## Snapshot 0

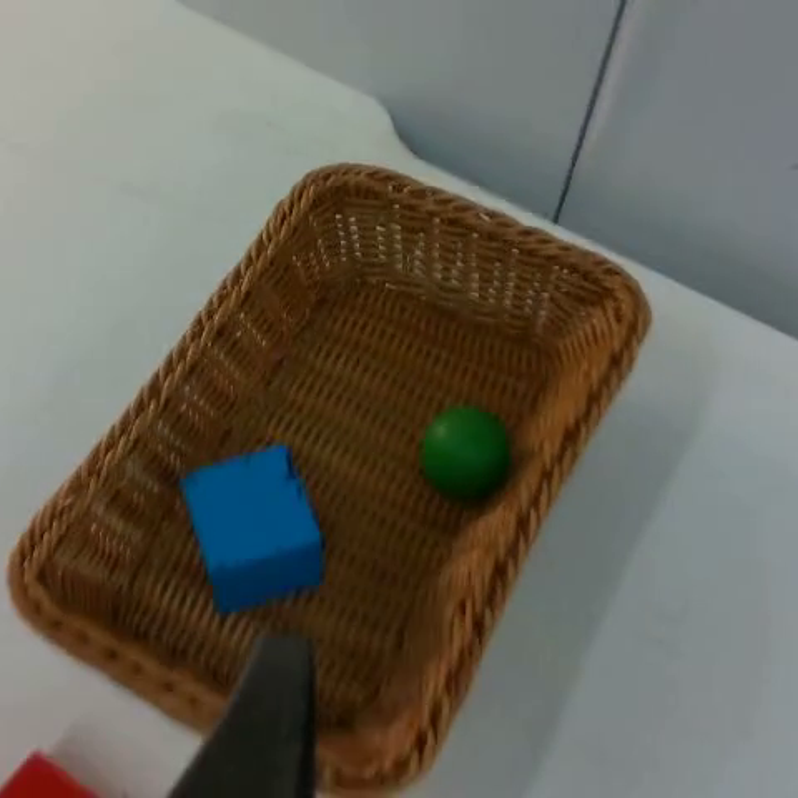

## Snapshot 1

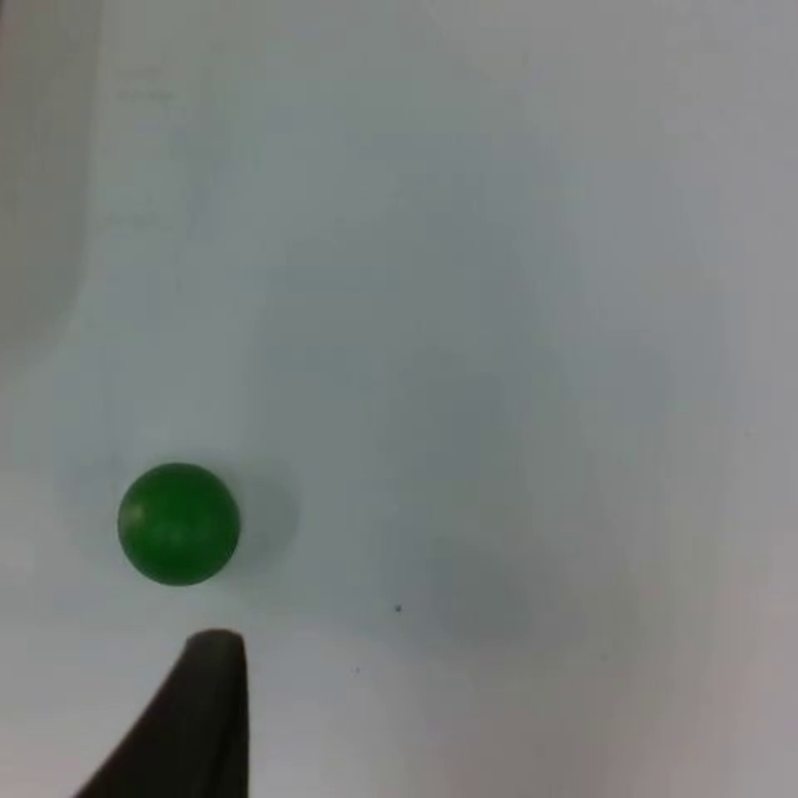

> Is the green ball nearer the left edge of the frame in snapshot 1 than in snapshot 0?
yes
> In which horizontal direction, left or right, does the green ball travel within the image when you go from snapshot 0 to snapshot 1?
left
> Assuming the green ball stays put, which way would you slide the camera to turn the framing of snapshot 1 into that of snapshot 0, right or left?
left
